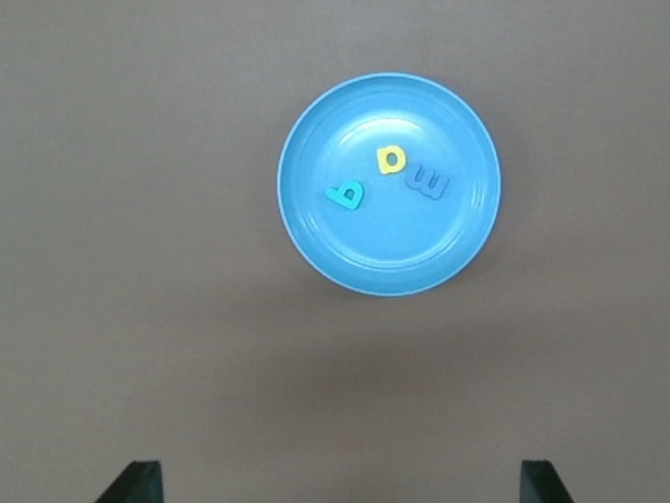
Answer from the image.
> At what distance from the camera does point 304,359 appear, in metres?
Point 304,359 sits about 0.595 m away.
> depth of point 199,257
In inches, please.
About 23.0 in.
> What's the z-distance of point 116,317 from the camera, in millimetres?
The camera is 600 mm from point 116,317.
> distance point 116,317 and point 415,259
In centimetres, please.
Estimated: 29.2 cm.
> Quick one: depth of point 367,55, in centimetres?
Maybe 54.0 cm.
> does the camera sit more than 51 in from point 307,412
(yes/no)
No.
